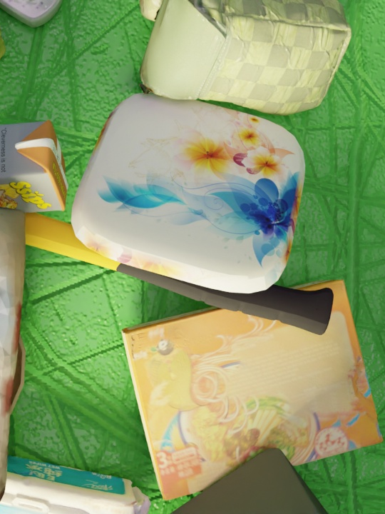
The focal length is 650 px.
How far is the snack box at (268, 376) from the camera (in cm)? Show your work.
Edge pixels: (140, 418), (364, 364)
True span ≈ 20.5 cm
Apparent span = sqrt((364 - 140)^2 + (418 - 364)^2) = 230 px
Depth = focal length * true span / apparent span = 650 * 20.5 / 230 = 57.9 cm
